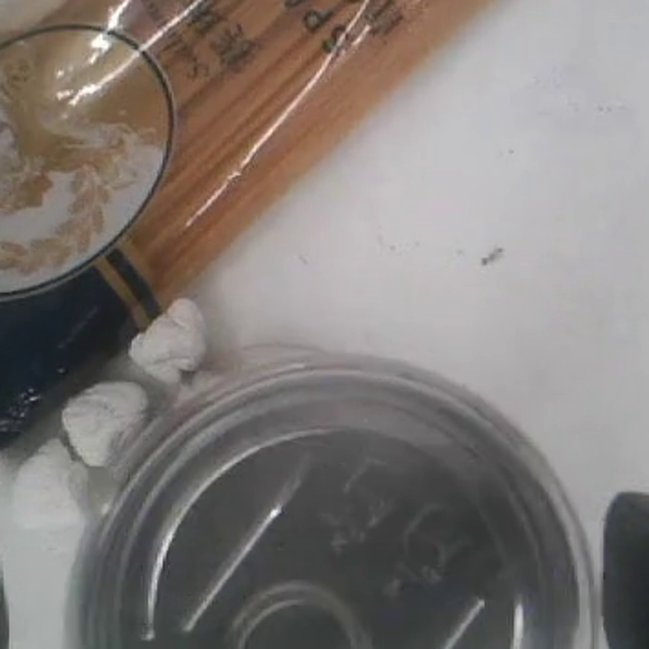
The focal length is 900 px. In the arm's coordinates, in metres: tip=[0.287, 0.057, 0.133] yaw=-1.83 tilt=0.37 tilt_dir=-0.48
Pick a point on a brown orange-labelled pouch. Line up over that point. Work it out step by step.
Brown orange-labelled pouch: pixel (37, 183)
Going straight down, the gripper lands at: (289, 571)
Gap right in the picture: about -0.053 m
Gap up in the picture: about 0.071 m
Picture right, in the arm's axes = (cos(yaw), sin(yaw)) = (cos(-1.83), sin(-1.83)) = (-0.256, -0.967)
Picture up, in the arm's axes = (-sin(yaw), cos(yaw)) = (0.967, -0.256)
Move = gap right * picture right + gap up * picture up = -0.053 * (-0.256, -0.967) + 0.071 * (0.967, -0.256) = (0.082, 0.033) m
Target = tip + move = (0.287, 0.057) + (0.082, 0.033) = (0.369, 0.090) m
Distance to move = sqrt(0.082^2 + 0.033^2) = 0.088 m
Lined up already (within 0.02 m)? 0.088 >= 0.02, so no
